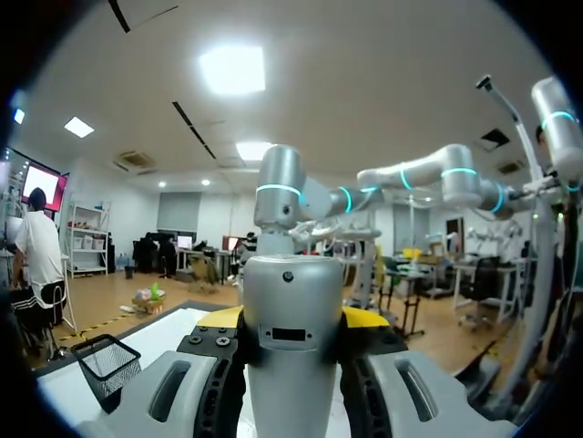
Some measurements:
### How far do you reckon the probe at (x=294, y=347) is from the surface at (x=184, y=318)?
About 56.7 cm.

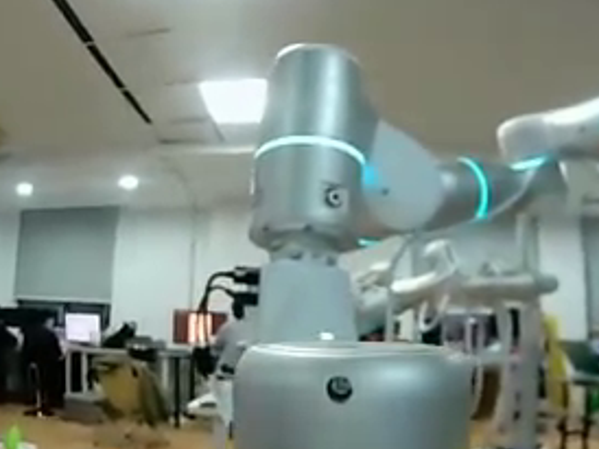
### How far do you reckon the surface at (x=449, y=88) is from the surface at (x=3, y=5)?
About 292.6 cm.

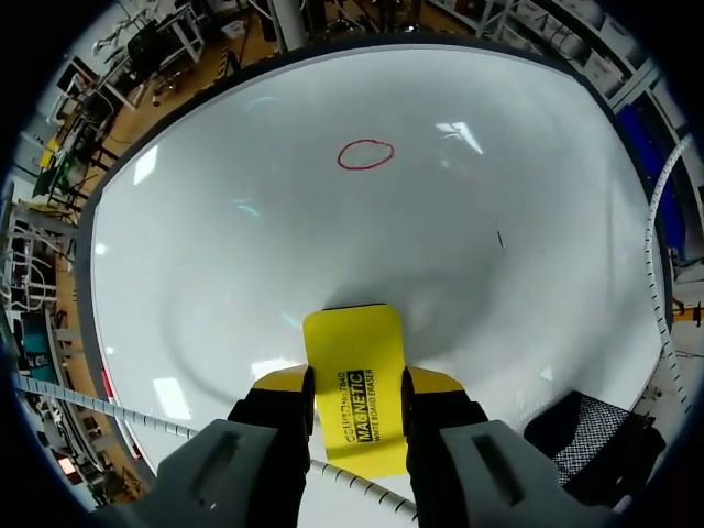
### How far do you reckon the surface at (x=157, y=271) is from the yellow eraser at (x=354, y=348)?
About 18.2 cm.

